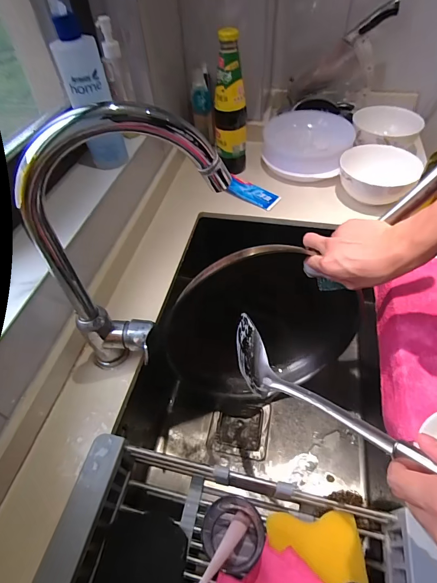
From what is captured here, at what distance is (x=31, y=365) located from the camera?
1.446 feet

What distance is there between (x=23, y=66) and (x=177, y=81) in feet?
1.205

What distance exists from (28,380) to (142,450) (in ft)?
0.575

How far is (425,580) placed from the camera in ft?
1.081

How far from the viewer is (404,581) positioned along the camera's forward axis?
1.164 ft

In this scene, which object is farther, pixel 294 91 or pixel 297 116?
pixel 294 91

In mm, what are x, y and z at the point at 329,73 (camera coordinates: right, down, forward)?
(305, -597, 907)

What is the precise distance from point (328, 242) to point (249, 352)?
17.7cm

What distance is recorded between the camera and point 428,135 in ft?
3.107

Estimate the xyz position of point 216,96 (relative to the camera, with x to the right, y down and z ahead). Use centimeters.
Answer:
(-0.4, -40.7, 68.9)

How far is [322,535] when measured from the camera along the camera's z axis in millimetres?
394

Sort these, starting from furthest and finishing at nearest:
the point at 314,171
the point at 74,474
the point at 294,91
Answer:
1. the point at 294,91
2. the point at 314,171
3. the point at 74,474

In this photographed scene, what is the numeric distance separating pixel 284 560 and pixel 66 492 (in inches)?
10.39

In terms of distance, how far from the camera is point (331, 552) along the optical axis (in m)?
0.382

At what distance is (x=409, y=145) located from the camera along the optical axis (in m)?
0.777

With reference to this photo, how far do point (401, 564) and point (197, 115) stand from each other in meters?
0.909

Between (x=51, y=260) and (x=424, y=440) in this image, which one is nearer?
(x=424, y=440)

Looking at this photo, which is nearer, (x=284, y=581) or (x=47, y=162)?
(x=47, y=162)

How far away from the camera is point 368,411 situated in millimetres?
659

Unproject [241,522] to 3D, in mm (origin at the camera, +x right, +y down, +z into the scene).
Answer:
(27, 278, 398)

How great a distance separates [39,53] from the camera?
70.8 centimetres

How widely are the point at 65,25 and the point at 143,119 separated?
34.3 cm

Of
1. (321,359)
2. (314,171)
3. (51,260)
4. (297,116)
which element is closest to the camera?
(51,260)
